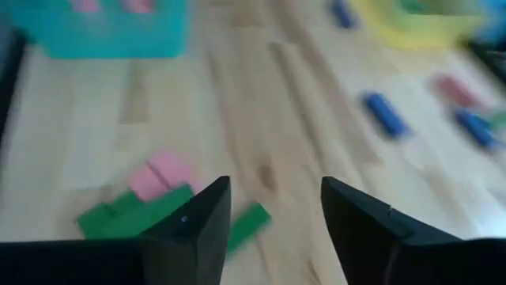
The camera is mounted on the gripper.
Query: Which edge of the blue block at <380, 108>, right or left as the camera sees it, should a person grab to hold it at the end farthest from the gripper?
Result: right
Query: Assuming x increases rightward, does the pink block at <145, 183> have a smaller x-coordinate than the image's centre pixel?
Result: yes
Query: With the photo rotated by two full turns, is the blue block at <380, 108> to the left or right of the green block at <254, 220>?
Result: right
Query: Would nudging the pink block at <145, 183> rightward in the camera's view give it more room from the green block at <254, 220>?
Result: no
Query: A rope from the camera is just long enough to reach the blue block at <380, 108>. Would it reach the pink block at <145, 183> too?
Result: yes
